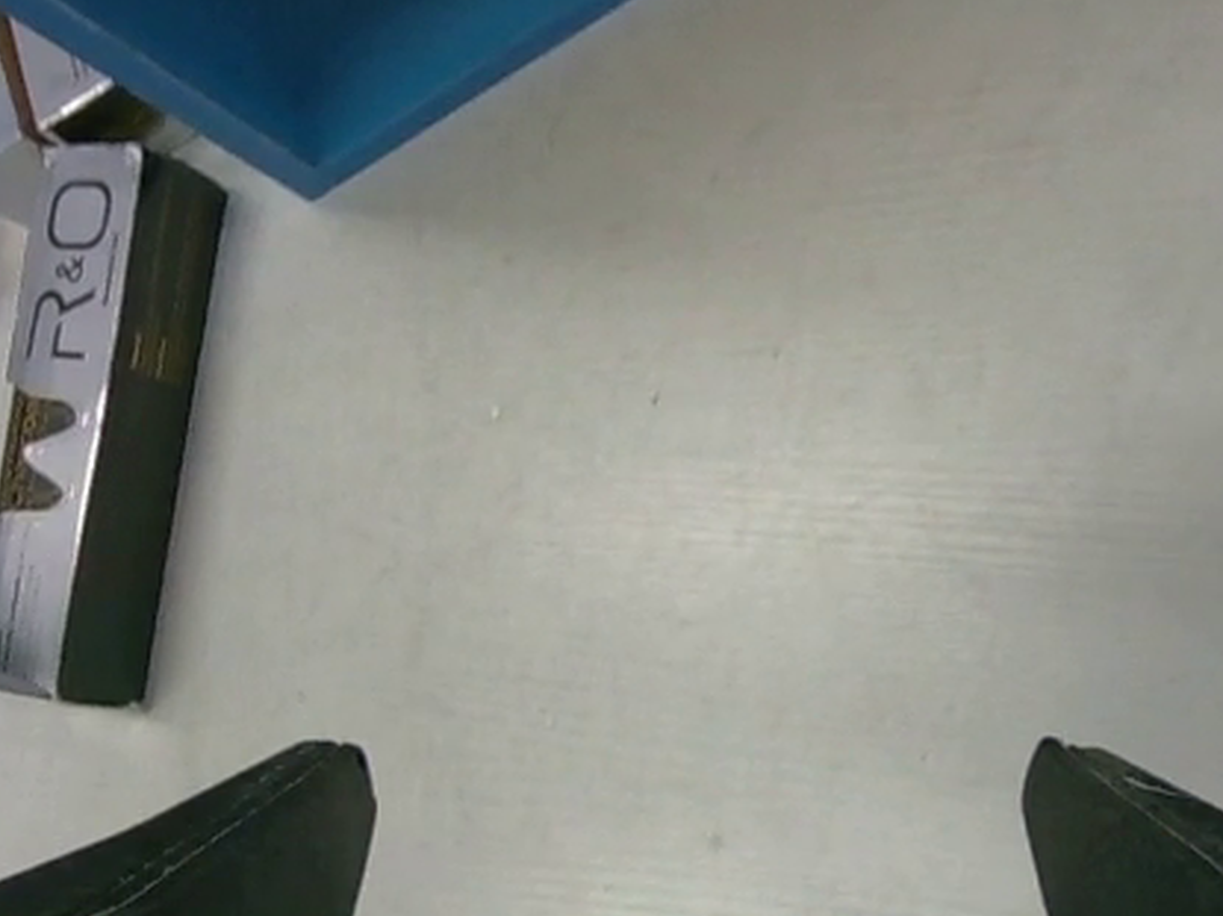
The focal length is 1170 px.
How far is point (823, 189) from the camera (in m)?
0.33
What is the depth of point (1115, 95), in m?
0.31
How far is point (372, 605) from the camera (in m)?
0.37
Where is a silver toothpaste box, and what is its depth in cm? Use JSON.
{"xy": [128, 225], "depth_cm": 37.0}
